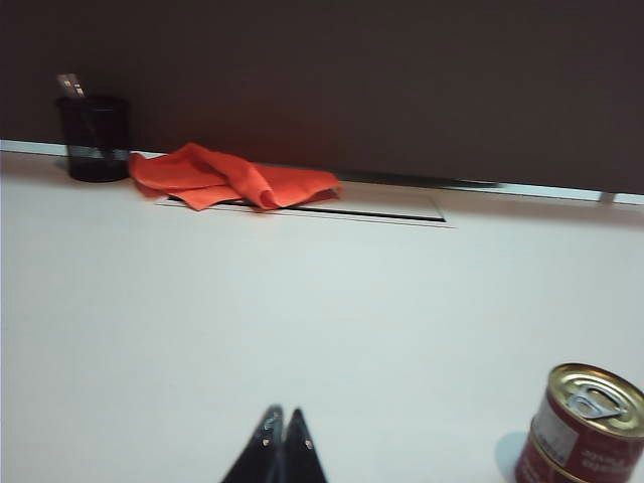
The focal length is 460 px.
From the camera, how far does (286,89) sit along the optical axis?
2.172ft

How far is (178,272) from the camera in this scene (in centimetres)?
44.8

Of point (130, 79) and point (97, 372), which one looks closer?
point (97, 372)

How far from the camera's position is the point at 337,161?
0.719 m

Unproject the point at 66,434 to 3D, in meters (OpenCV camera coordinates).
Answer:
(-0.159, 0.116, 0.277)

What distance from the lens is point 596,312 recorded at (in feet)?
1.515

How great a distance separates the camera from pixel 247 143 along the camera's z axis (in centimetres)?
70.1

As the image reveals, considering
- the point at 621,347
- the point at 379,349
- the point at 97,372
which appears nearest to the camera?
the point at 97,372

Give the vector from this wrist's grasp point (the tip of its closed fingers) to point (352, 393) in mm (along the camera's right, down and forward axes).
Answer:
(25, 71, 235)

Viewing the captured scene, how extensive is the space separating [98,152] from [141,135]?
8.5cm

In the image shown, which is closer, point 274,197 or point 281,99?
point 274,197

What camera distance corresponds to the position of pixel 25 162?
2.194ft

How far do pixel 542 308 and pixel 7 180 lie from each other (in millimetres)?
669

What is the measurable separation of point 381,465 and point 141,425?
15.2 centimetres

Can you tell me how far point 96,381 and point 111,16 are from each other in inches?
20.04

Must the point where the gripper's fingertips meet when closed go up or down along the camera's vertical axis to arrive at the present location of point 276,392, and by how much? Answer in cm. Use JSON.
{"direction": "down", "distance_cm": 6.8}

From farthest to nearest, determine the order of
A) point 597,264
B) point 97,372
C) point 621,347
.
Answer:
1. point 597,264
2. point 621,347
3. point 97,372

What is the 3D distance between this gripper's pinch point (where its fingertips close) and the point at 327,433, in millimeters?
220

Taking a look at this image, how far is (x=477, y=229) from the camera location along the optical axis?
618 mm

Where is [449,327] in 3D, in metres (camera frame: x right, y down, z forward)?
(0.107, 0.077, 0.413)

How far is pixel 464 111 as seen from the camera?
0.685m

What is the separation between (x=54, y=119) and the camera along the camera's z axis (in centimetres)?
67.5

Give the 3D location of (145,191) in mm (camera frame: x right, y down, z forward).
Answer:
(-250, -69, 618)

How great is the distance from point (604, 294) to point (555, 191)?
1.109ft

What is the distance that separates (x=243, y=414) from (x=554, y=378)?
193mm

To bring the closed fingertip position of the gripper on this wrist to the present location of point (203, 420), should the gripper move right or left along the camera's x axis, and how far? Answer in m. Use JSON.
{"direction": "left", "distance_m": 0.073}
